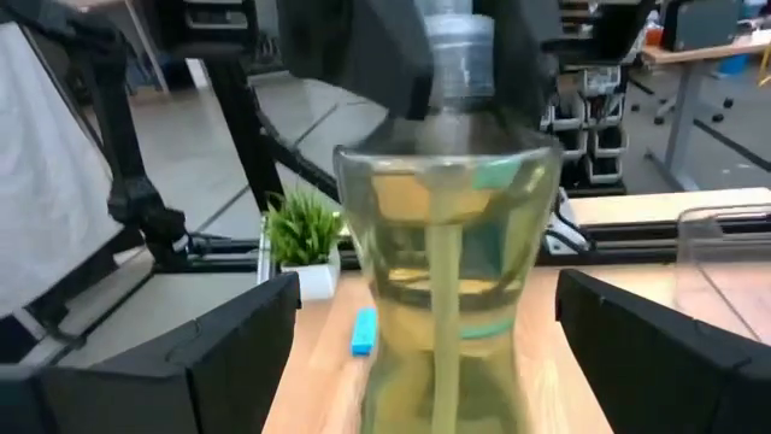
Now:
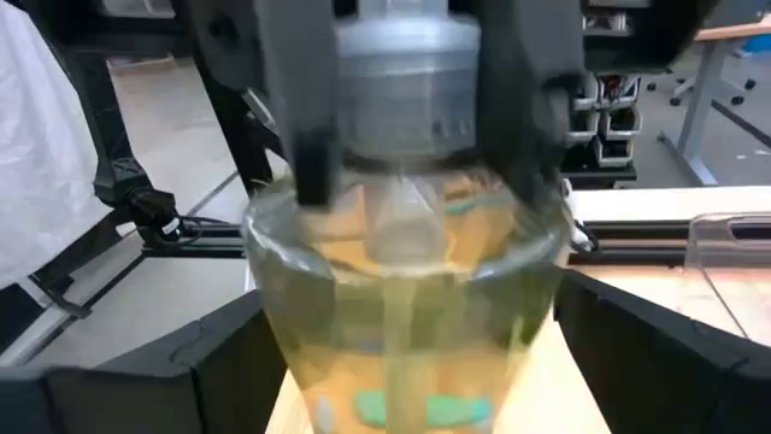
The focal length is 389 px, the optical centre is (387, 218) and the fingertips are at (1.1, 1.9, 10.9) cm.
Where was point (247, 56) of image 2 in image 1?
[317, 57]
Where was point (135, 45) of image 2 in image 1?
[214, 52]
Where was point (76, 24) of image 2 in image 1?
[176, 33]
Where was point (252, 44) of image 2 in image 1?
[326, 42]
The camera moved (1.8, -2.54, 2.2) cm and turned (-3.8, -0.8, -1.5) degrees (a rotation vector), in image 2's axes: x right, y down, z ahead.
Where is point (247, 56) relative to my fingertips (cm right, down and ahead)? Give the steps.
In image 1: (317, 57)
Lens distortion: small
Without the rotation = (317, 57) rotated by (3.8, 0.8, 1.5) degrees = (325, 25)
Shift in x = 325 - 247 = 78 px
Pixels from centre = 325 - 387 = -62 px
Depth = (focal length * move right - pixels from centre * move ahead) / shift = (389 * 1.8 - (-62) * 2.2) / 78 = (700.2 - (-136.4)) / 78 = 836.6 / 78 = 10.7 cm
Right of the camera = (x - centre x) * depth / focal length = (247 - 387) * 10.7 / 389 = -3.9 cm
Down from the camera = (y - centre y) * depth / focal length = (56 - 218) * 10.7 / 389 = -4.5 cm
Offset = (right, down, depth) - fingertips = (-3.9, -4.5, 10.7) - (1.1, 1.9, 10.9) = (-5.0, -6.4, -0.2) cm
Between the fingers? no
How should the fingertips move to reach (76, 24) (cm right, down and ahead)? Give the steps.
In image 1: (176, 33)
Lens distortion: small
Without the rotation = (176, 33) rotated by (3.8, 0.8, 1.5) degrees = (181, -4)
Shift in x = 181 - 76 = 105 px
Pixels from centre = 181 - 387 = -206 px
Depth = (focal length * move right - pixels from centre * move ahead) / shift = (389 * 1.8 - (-206) * 2.2) / 105 = (700.2 - (-453.2)) / 105 = 1153.4 / 105 = 11.0 cm
Right of the camera: about -8.9 cm
Down from the camera: about -5.6 cm
Offset = (right, down, depth) - fingertips = (-8.9, -5.6, 11.0) - (1.1, 1.9, 10.9) = (-10.0, -7.5, 0.1) cm
Between the fingers? no
